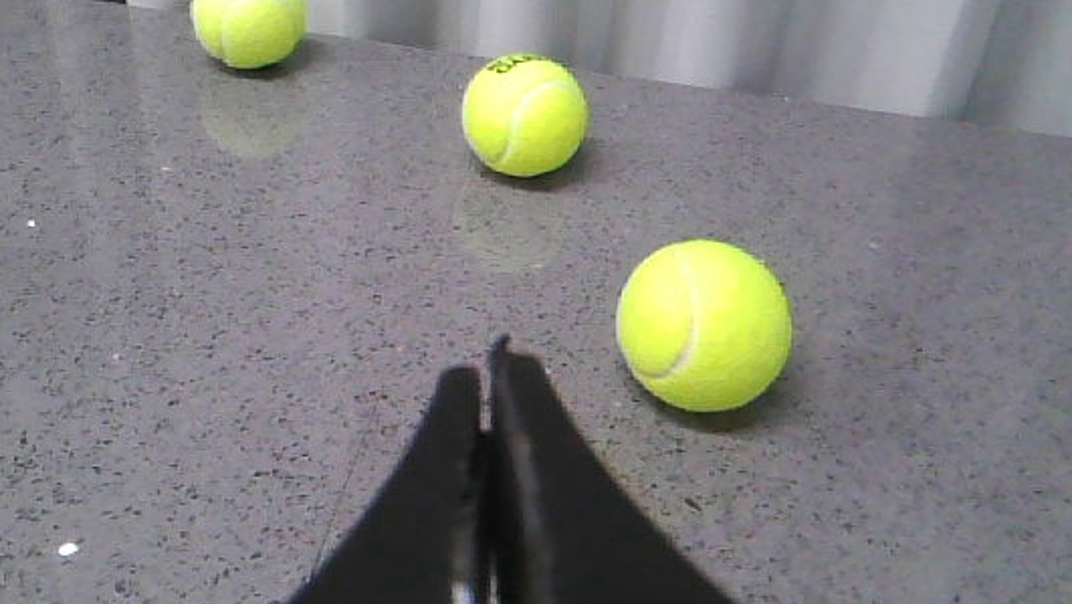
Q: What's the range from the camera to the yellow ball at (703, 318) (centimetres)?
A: Somewhere near 36.9cm.
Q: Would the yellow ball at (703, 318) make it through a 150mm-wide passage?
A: Yes
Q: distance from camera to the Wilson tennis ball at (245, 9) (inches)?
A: Close to 23.6in.
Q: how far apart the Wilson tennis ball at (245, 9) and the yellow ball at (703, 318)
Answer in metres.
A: approx 0.353m
